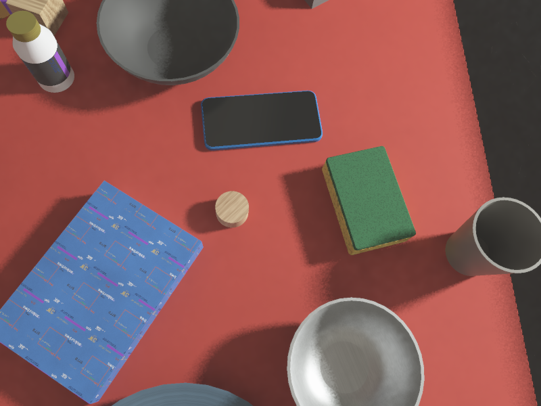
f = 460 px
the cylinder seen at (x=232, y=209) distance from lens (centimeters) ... 51.9
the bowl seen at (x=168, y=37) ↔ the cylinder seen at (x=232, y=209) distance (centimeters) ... 25.7
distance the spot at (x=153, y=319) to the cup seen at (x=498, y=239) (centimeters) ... 39.8
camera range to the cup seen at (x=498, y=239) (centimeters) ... 52.6
